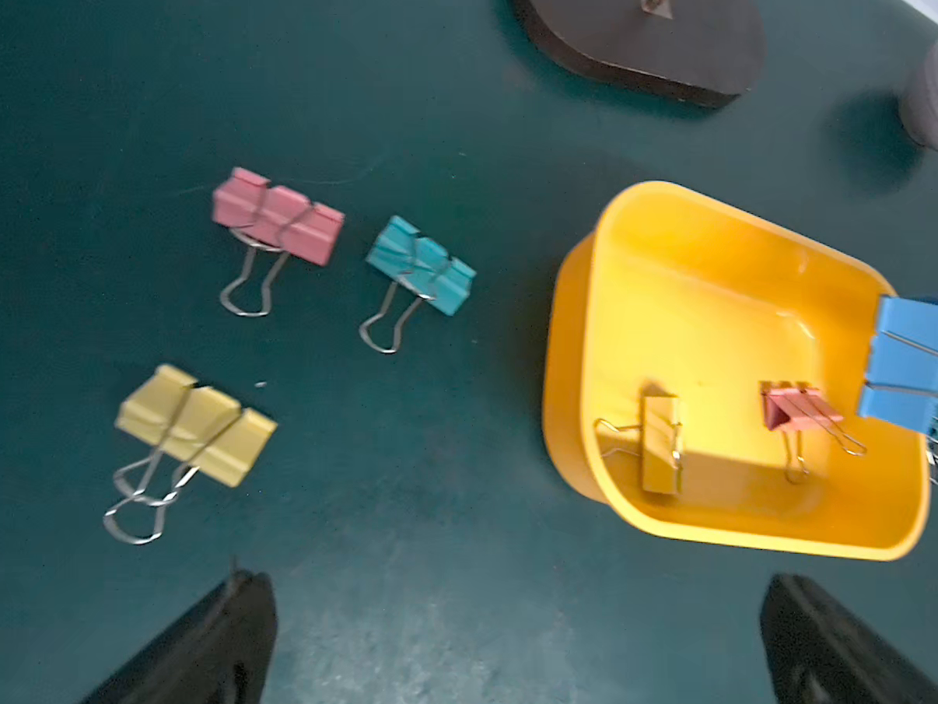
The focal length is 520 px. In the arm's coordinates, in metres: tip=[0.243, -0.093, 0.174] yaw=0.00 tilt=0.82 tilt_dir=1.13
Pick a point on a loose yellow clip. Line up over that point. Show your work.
Loose yellow clip: at (194, 425)
Going straight down, the gripper lands at: (371, 515)
Error right in the picture: about -0.074 m
Error up in the picture: about 0.036 m
Picture right, in the arm's axes = (cos(yaw), sin(yaw)) = (cos(0.00), sin(0.00)) = (1.000, 0.000)
Picture up, in the arm's axes = (-sin(yaw), cos(yaw)) = (0.000, 1.000)
Move = error right * picture right + error up * picture up = -0.074 * (1.000, 0.000) + 0.036 * (0.000, 1.000) = (-0.074, 0.036) m
New position = tip + move = (0.243, -0.093) + (-0.074, 0.036) = (0.169, -0.057) m
Distance to move = sqrt((-0.074)^2 + 0.036^2) = 0.082 m
Already lined up (within 0.02 m)? 0.082 >= 0.02, so no
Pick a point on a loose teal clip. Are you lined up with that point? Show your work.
Loose teal clip: at (421, 266)
Going straight down, the gripper lands at: (371, 515)
Error right in the picture: about 0.013 m
Error up in the picture: about 0.109 m
Picture right, in the arm's axes = (cos(yaw), sin(yaw)) = (cos(0.00), sin(0.00)) = (1.000, 0.000)
Picture up, in the arm's axes = (-sin(yaw), cos(yaw)) = (0.000, 1.000)
Move = error right * picture right + error up * picture up = 0.013 * (1.000, 0.000) + 0.109 * (0.000, 1.000) = (0.013, 0.109) m
New position = tip + move = (0.243, -0.093) + (0.013, 0.109) = (0.256, 0.016) m
Distance to move = sqrt(0.013^2 + 0.109^2) = 0.110 m
Lined up (within 0.02 m)? 0.110 >= 0.02, so no
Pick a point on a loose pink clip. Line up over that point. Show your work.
Loose pink clip: at (277, 217)
Going straight down, the gripper lands at: (371, 515)
Error right in the picture: about -0.053 m
Error up in the picture: about 0.123 m
Picture right, in the arm's axes = (cos(yaw), sin(yaw)) = (cos(0.00), sin(0.00)) = (1.000, 0.000)
Picture up, in the arm's axes = (-sin(yaw), cos(yaw)) = (0.000, 1.000)
Move = error right * picture right + error up * picture up = -0.053 * (1.000, 0.000) + 0.123 * (0.000, 1.000) = (-0.053, 0.123) m
New position = tip + move = (0.243, -0.093) + (-0.053, 0.123) = (0.190, 0.030) m
Distance to move = sqrt((-0.053)^2 + 0.123^2) = 0.134 m
Already lined up (within 0.02 m)? 0.134 >= 0.02, so no
